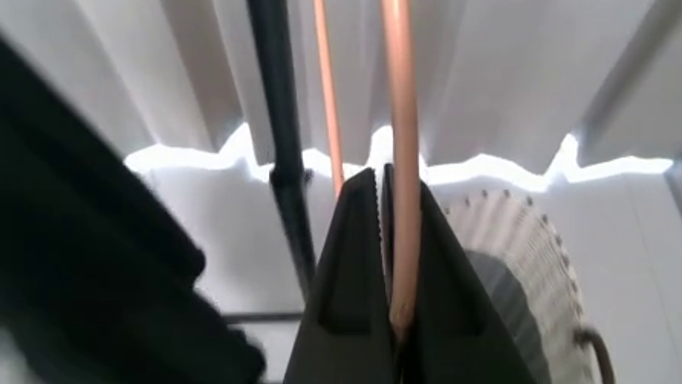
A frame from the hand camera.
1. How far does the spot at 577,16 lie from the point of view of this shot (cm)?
around 81.2 centimetres
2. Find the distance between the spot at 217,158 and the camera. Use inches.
around 46.4 inches
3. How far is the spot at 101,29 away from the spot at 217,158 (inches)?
around 16.0 inches
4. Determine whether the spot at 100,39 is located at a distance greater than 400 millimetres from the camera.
yep
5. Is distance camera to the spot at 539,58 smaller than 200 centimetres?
yep
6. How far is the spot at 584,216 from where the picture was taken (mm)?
around 1159 millimetres
